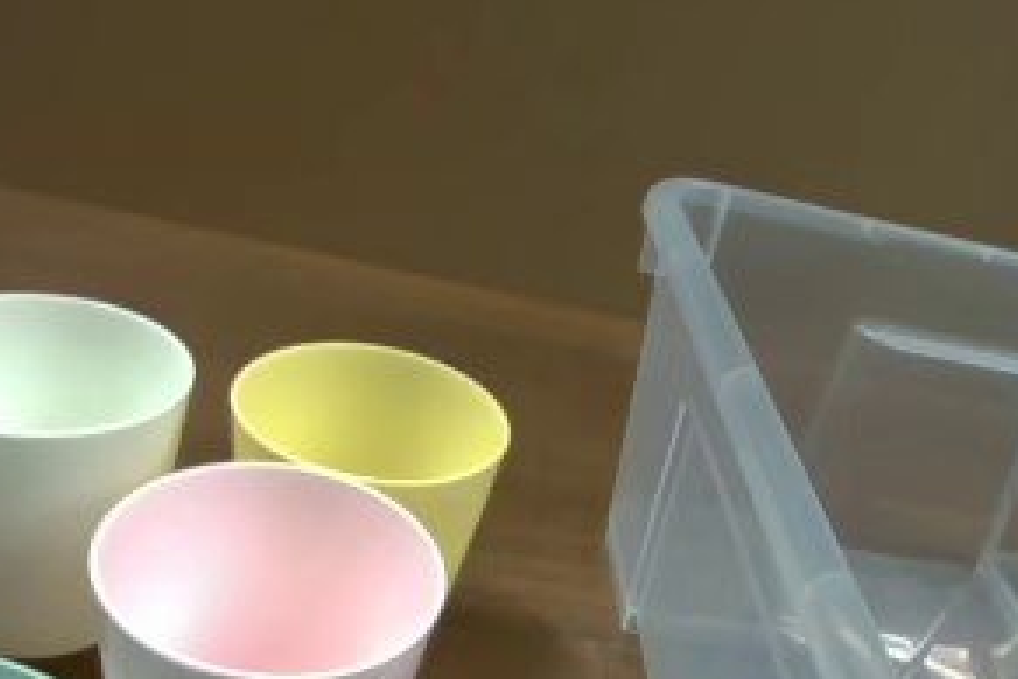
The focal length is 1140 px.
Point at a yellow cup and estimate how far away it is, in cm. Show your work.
Position in the image: (362, 411)
Opposite edges: (253, 362), (489, 492)
Apparent span = sqrt((489 - 253)**2 + (492 - 362)**2) = 269 px
Physical span ~ 7.8 cm
Depth = focal length * physical span / apparent span = 1140 * 7.8 / 269 = 33.1 cm
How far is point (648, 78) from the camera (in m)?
0.565
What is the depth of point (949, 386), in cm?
44.1
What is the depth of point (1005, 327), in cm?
44.3
